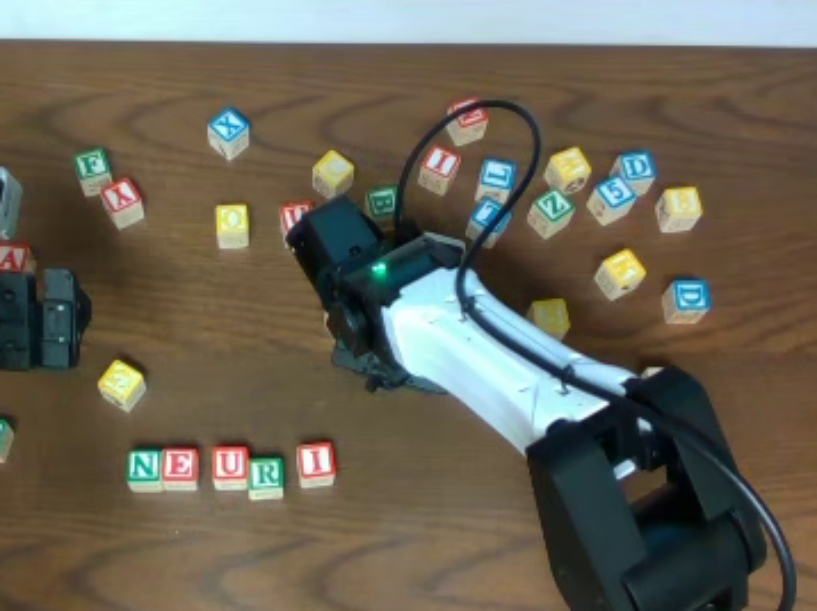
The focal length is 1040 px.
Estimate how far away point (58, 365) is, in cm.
69.2
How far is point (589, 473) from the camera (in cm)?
50.5
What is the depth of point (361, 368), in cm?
86.8
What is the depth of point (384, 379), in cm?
86.3
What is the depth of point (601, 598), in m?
0.53
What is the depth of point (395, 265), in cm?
68.8
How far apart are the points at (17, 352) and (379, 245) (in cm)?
26.8
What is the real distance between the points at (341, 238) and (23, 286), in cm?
23.0
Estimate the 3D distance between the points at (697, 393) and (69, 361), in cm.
38.8
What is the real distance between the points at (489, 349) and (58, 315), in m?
0.28
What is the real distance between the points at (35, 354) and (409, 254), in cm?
25.6
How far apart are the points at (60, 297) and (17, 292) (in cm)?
3.2
